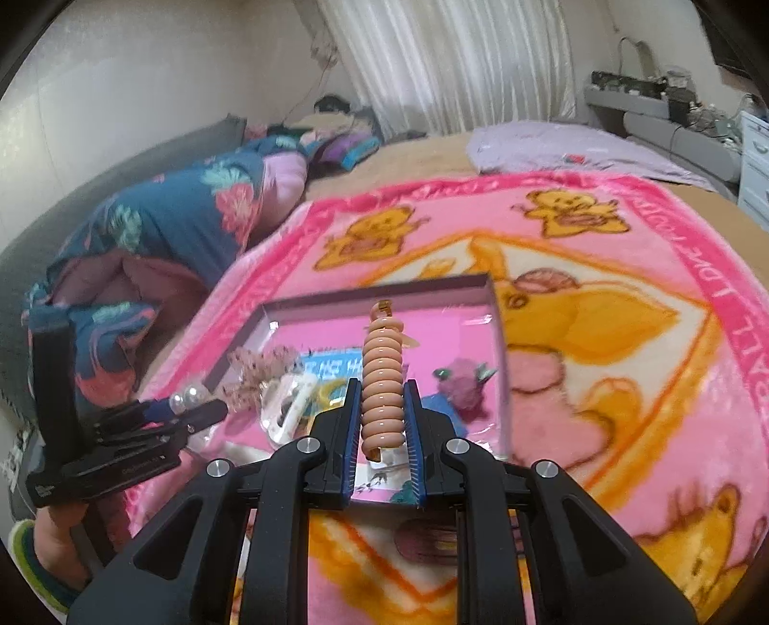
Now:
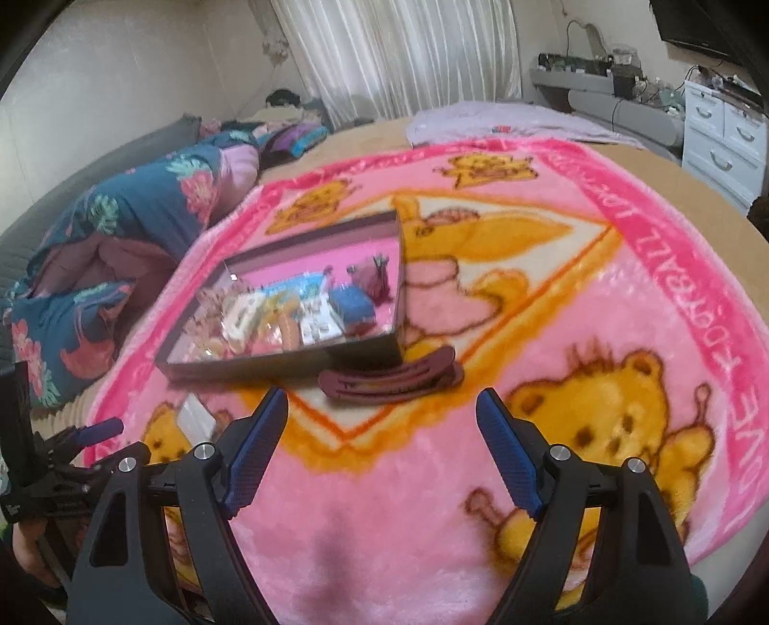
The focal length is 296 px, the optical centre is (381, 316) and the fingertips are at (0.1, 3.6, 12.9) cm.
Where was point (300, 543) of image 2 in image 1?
out of view
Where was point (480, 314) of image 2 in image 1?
[590, 446]
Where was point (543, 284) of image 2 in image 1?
[655, 402]
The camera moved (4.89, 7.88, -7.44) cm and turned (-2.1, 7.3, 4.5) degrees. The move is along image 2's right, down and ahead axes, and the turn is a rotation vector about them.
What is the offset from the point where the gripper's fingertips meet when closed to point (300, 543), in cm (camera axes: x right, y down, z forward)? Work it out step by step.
Same point in image 1: out of view, so can't triangulate
Depth ~ 14.7 cm
Right of the camera ~ -5.4 cm
Down from the camera ~ 15.1 cm
Offset = (right, down, depth) - fingertips = (-5.4, 15.1, 14.7) - (0.1, 3.6, 12.9) = (-5.5, 11.5, 1.8) cm
Would closing now pinch that exact spot? no
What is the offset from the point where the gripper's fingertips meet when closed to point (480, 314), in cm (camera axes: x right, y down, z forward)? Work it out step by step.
Same point in image 1: (590, 446)
Lens distortion: too large to triangulate
Depth ~ 25.7 cm
Right of the camera ~ 8.9 cm
Down from the camera ~ -0.1 cm
Offset = (right, down, depth) - fingertips = (8.9, -0.1, 25.7) - (0.1, 3.6, 12.9) = (8.8, -3.7, 12.8) cm
Would closing now pinch that exact spot? no
